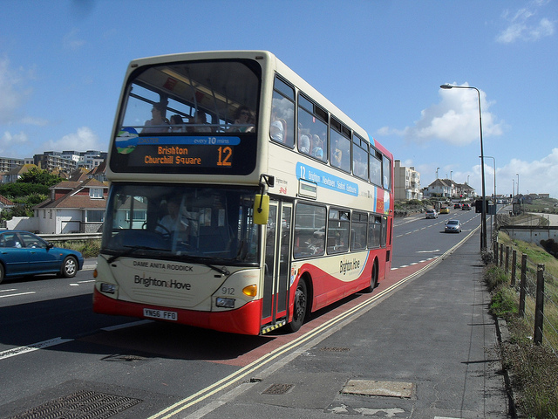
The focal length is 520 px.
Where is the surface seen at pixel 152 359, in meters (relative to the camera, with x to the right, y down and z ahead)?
(-1.74, 2.06, 7.17)

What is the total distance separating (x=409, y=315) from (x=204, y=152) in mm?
6532

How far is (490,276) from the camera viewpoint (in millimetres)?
17844

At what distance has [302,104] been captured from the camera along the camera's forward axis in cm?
932

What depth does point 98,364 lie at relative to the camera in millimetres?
6715

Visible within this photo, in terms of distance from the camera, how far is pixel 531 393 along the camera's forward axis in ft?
17.1

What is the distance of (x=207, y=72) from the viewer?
8.06 m

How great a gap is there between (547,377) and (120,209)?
6027mm

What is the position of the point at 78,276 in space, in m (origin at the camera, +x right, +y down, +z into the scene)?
(-6.65, 2.22, 17.33)

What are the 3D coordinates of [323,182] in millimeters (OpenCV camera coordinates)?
(889, -543, 10312)

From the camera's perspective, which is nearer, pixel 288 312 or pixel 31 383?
pixel 31 383

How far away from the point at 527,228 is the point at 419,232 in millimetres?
12956

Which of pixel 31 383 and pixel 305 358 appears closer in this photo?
pixel 31 383

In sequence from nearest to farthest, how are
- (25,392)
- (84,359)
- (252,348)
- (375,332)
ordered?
1. (25,392)
2. (84,359)
3. (252,348)
4. (375,332)

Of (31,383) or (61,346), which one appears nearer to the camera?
(31,383)

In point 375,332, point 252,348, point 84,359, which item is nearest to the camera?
point 84,359

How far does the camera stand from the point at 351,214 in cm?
1260

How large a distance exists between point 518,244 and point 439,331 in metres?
42.6

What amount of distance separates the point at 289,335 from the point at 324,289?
180 cm

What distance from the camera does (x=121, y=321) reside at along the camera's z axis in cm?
953

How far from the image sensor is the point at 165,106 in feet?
26.9

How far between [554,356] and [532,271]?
2287 cm

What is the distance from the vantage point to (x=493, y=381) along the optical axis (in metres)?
6.46
